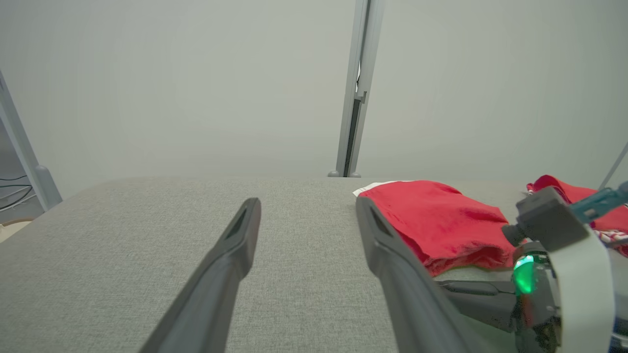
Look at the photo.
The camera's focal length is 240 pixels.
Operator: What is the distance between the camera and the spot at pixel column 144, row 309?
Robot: Approximately 21.0 centimetres
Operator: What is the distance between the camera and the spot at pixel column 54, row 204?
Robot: Approximately 79.6 centimetres
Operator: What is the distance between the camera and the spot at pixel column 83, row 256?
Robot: Approximately 26.0 centimetres
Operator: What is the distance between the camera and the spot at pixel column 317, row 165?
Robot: Approximately 82.4 centimetres
